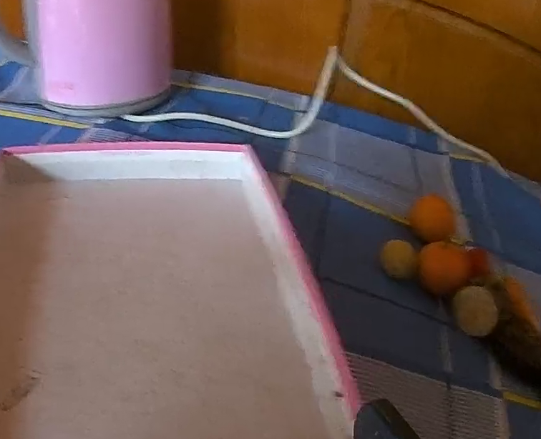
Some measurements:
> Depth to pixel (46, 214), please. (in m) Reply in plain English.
The z-distance from the camera to pixel (46, 214) is 0.268 m.
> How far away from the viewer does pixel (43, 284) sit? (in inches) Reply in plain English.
The distance between the lens and pixel (43, 284) is 8.6 in.
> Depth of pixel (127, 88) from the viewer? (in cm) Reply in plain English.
The distance from the camera to pixel (127, 88) is 39.6 cm.
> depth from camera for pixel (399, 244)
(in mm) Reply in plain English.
In camera coordinates, pixel (399, 244) has a depth of 300 mm.
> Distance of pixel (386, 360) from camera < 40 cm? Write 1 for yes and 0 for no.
1
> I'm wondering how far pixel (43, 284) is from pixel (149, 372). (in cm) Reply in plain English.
Between pixel (149, 372) and pixel (43, 284), the distance is 8.4 cm.
